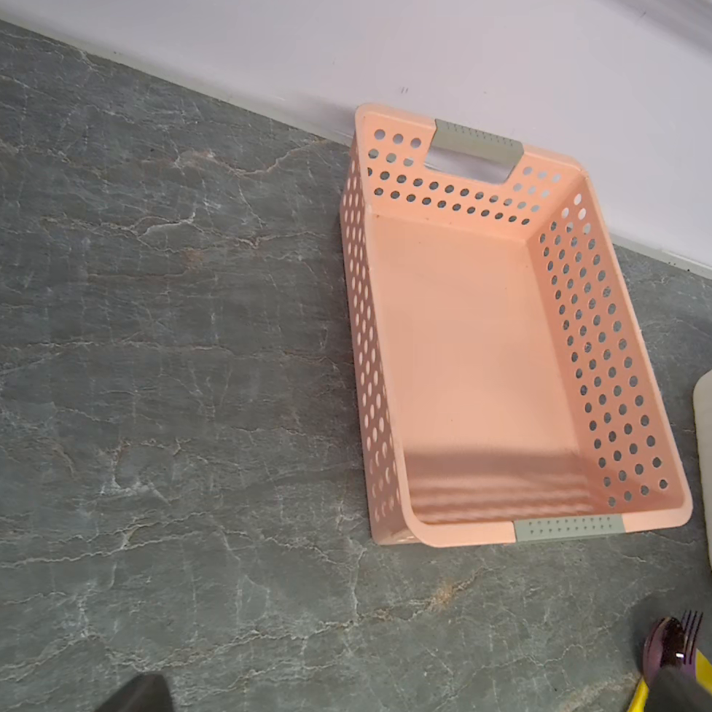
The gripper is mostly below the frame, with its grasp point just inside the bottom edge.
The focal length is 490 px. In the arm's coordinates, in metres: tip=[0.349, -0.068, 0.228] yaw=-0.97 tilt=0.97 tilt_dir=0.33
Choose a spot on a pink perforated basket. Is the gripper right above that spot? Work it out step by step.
Pink perforated basket: pixel (518, 441)
Where the gripper would land: (254, 690)
Gap right in the picture ≈ 0.185 m
Gap up in the picture ≈ 0.165 m
Picture right, in the arm's axes = (cos(yaw), sin(yaw)) = (cos(-0.97), sin(-0.97)) = (0.565, -0.825)
Picture up, in the arm's axes = (-sin(yaw), cos(yaw)) = (0.825, 0.565)
Move = gap right × picture right + gap up × picture up = 0.185 × (0.565, -0.825) + 0.165 × (0.825, 0.565) = (0.241, -0.059) m
Target = tip + move = (0.349, -0.068) + (0.241, -0.059) = (0.590, -0.127) m
Length of the move = √(0.241² + (-0.059)²) = 0.248 m
Lined up (within 0.02 m)? 0.248 ≥ 0.02, so no
